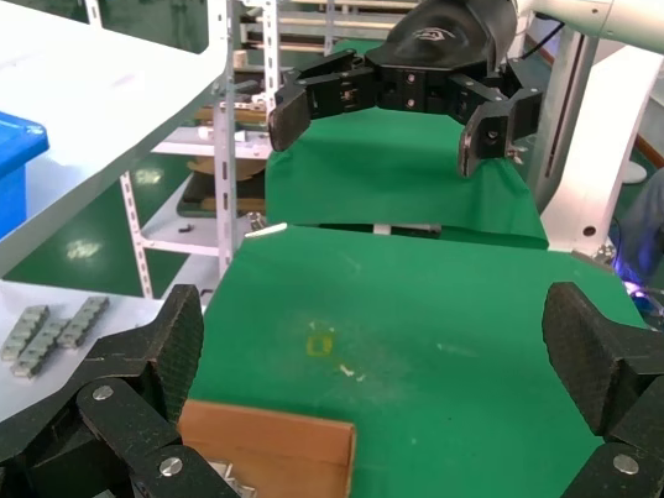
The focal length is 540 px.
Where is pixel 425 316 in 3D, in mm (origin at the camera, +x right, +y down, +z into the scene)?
(131, 95, 749)

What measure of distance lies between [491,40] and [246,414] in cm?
39.1

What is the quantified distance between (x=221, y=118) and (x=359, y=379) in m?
0.414

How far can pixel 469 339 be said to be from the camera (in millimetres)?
714

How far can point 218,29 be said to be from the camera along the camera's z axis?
71.4 centimetres

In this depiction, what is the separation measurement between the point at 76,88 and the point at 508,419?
60.9 cm

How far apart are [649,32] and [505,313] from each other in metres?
0.390

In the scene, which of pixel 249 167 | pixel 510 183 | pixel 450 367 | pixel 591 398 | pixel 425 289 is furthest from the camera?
pixel 249 167

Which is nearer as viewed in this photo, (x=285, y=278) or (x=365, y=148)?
(x=285, y=278)

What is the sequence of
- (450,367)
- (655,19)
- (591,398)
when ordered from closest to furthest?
(591,398)
(655,19)
(450,367)

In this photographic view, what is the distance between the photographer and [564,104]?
1.798 metres

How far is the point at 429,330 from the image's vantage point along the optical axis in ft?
2.382

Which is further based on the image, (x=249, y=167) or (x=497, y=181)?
(x=249, y=167)

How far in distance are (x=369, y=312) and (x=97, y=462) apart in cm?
66.1

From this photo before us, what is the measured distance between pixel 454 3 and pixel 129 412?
0.347 meters

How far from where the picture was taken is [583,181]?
1885 mm

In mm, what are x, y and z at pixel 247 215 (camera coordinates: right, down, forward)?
(-279, -110, 1797)

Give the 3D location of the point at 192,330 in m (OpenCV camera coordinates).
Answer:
(-0.038, 0.022, 0.146)

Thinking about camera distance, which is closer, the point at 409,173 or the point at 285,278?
the point at 285,278

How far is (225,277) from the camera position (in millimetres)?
808

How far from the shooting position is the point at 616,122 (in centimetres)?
175.6

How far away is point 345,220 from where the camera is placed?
1.498 metres

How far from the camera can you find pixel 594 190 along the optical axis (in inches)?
74.51
